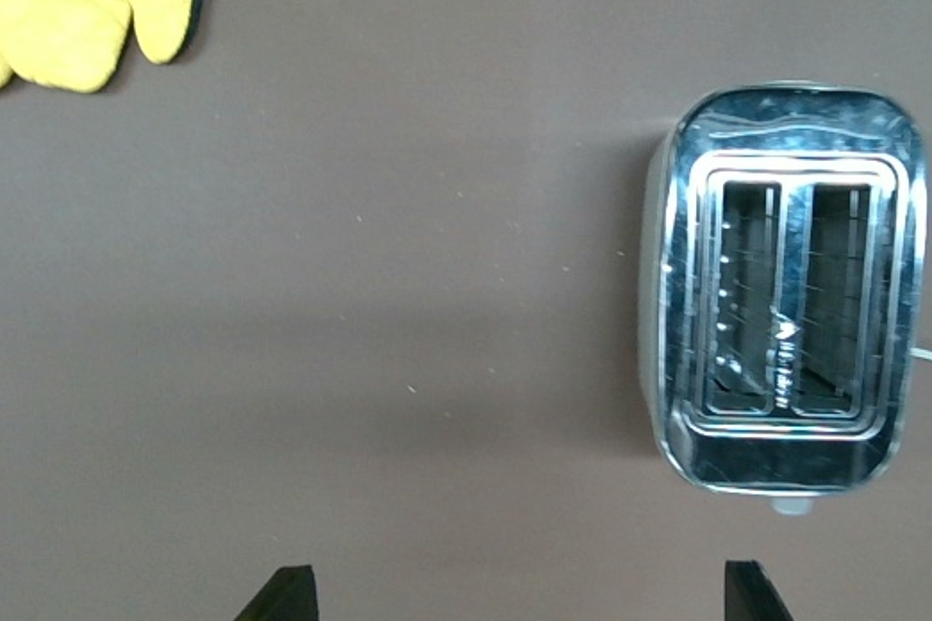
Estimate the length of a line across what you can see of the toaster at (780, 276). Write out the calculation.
Physical size ≈ 24.4 cm
Opposite edges: (765, 494), (794, 87)
Apparent size = sqrt((794 - 765)^2 + (494 - 87)^2) = 408 px
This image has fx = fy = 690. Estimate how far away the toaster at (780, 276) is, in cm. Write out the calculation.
Distance from the camera = focal length * physical size / apparent size = 690 * 24.4 / 408 = 41.3 cm
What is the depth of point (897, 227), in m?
0.398
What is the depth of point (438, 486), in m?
0.624
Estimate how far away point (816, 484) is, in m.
0.425
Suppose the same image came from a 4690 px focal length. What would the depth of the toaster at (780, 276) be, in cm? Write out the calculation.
Distance from the camera = focal length * physical size / apparent size = 4690 * 24.4 / 408 = 280.5 cm
